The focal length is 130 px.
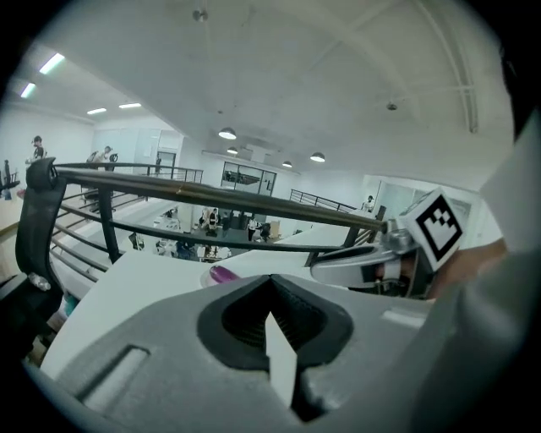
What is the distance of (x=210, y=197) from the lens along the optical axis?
448 mm

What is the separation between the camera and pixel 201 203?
17.75 inches

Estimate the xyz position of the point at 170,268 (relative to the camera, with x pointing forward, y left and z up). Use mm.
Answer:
(317, 309, -165)

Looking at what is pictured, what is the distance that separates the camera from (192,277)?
0.319 m

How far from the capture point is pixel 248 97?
2596 mm

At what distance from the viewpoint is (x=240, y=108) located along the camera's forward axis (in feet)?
10.187

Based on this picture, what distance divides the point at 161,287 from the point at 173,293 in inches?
1.72

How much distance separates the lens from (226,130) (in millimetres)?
2940

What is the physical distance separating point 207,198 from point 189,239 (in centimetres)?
20.4

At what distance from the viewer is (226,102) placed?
9.279ft

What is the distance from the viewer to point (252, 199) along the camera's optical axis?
1.629ft

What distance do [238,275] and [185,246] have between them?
5405 millimetres

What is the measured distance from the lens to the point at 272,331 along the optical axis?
0.776 ft

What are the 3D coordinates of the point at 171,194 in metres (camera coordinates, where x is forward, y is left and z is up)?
(0.404, 0.372, 0.076)

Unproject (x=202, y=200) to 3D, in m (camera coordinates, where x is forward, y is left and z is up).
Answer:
(0.444, 0.256, 0.057)

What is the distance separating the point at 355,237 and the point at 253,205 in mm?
679
